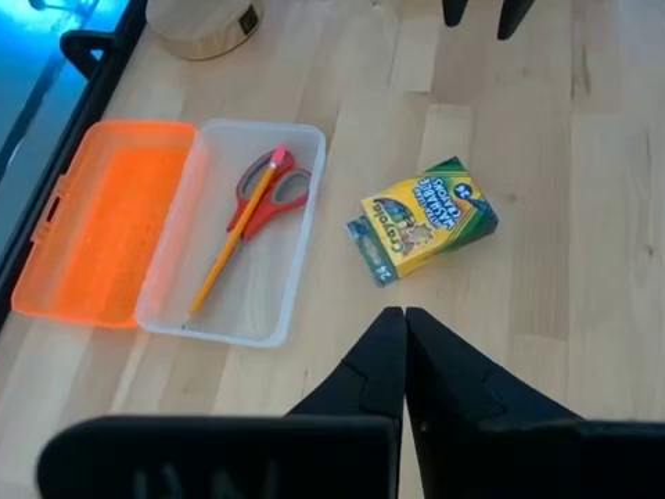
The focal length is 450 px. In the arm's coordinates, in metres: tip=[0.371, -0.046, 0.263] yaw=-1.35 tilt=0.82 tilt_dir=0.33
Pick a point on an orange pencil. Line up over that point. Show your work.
Orange pencil: at (277, 160)
Spot straight below the gripper: (417, 431)
Error right in the image ≈ -0.127 m
Error up in the image ≈ 0.253 m
Image right, in the arm's axes = (cos(yaw), sin(yaw)) = (cos(-1.35), sin(-1.35)) = (0.219, -0.976)
Image up, in the arm's axes = (-sin(yaw), cos(yaw)) = (0.976, 0.219)
Move = error right · image right + error up · image up = -0.127 · (0.219, -0.976) + 0.253 · (0.976, 0.219) = (0.219, 0.179) m
Goal = tip + move = (0.371, -0.046) + (0.219, 0.179) = (0.590, 0.133) m
Distance to move = √(0.219² + 0.179²) = 0.283 m
Lined up before the move (within 0.02 m)? 0.283 ≥ 0.02, so no
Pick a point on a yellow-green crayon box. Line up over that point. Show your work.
Yellow-green crayon box: at (428, 215)
Spot straight below the gripper: (417, 431)
Error right in the image ≈ 0.019 m
Error up in the image ≈ 0.171 m
Image right, in the arm's axes = (cos(yaw), sin(yaw)) = (cos(-1.35), sin(-1.35)) = (0.219, -0.976)
Image up, in the arm's axes = (-sin(yaw), cos(yaw)) = (0.976, 0.219)
Move = error right · image right + error up · image up = 0.019 · (0.219, -0.976) + 0.171 · (0.976, 0.219) = (0.171, 0.019) m
Goal = tip + move = (0.371, -0.046) + (0.171, 0.019) = (0.542, -0.027) m
Distance to move = √(0.171² + 0.019²) = 0.172 m
Lined up before the move (within 0.02 m)? 0.172 ≥ 0.02, so no
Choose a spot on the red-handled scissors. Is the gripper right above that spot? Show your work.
Red-handled scissors: at (280, 200)
Spot straight below the gripper: (417, 431)
Error right in the image ≈ -0.123 m
Error up in the image ≈ 0.211 m
Image right, in the arm's axes = (cos(yaw), sin(yaw)) = (cos(-1.35), sin(-1.35)) = (0.219, -0.976)
Image up, in the arm's axes = (-sin(yaw), cos(yaw)) = (0.976, 0.219)
Move = error right · image right + error up · image up = -0.123 · (0.219, -0.976) + 0.211 · (0.976, 0.219) = (0.179, 0.166) m
Goal = tip + move = (0.371, -0.046) + (0.179, 0.166) = (0.550, 0.120) m
Distance to move = √(0.179² + 0.166²) = 0.244 m
Lined up (within 0.02 m)? 0.244 ≥ 0.02, so no
